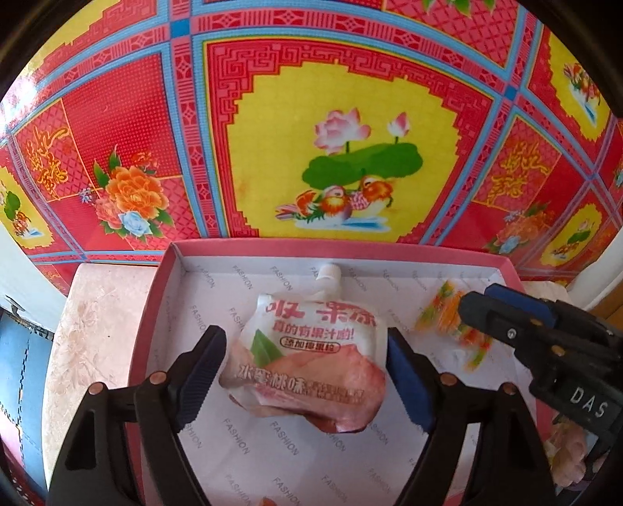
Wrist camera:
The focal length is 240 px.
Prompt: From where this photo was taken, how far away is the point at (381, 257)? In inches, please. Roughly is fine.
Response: I'd estimate 6 inches.

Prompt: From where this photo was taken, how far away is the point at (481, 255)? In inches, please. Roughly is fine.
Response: I'd estimate 6 inches.

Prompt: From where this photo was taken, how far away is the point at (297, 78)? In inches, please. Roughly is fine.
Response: I'd estimate 3 inches.

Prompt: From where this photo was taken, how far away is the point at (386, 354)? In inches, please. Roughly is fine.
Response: I'd estimate 4 inches.

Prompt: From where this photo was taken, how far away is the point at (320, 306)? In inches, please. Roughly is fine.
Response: I'd estimate 5 inches.

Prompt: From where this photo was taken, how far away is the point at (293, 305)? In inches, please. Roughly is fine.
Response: I'd estimate 5 inches.

